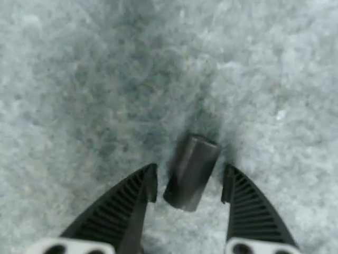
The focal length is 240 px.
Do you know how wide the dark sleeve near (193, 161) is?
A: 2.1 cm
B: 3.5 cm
A
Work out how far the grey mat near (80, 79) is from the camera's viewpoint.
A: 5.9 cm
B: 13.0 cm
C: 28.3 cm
B
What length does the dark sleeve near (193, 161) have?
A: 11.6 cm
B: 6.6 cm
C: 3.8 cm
C
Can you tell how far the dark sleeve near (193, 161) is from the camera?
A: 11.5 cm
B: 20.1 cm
A
